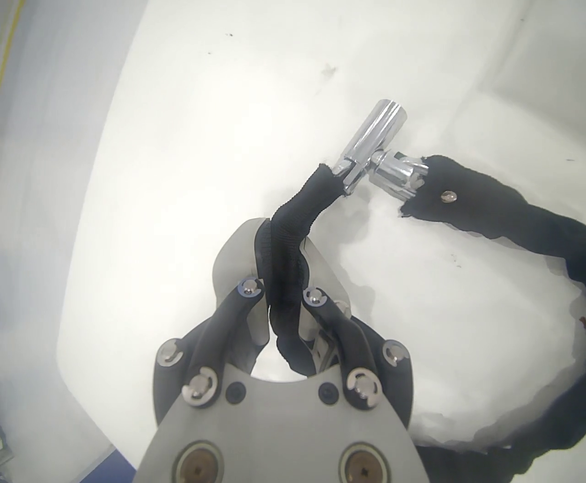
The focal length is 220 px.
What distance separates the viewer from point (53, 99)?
1.016ft

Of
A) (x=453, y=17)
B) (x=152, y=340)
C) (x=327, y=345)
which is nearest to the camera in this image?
(x=327, y=345)

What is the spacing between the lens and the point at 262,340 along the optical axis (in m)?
0.093

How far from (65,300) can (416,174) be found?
0.396 meters

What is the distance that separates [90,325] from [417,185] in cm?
36.1

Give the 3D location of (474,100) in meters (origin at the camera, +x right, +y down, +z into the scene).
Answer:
(0.101, -0.075, 0.108)

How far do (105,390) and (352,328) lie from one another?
365mm

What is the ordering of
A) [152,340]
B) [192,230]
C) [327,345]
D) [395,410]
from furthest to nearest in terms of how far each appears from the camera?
[152,340], [192,230], [327,345], [395,410]

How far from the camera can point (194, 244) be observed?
0.601 feet

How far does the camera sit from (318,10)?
126 mm

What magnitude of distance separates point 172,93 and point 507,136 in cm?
22.5

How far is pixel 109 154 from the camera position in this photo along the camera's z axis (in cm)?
20.0

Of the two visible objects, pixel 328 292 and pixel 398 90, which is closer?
pixel 328 292

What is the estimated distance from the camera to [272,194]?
154mm

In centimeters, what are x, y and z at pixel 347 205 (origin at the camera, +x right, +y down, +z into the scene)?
(4.0, -2.3, 13.9)

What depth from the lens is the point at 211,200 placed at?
0.171 meters

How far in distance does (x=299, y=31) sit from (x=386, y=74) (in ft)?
0.205

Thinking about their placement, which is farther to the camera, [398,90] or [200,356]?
[398,90]

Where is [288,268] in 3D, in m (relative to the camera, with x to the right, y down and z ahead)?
(0.002, 0.014, 0.111)

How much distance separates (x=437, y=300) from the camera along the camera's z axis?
0.425 ft

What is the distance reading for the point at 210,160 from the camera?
0.166m

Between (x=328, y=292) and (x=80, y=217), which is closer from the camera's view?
(x=328, y=292)

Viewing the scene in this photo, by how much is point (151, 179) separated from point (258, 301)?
167 millimetres
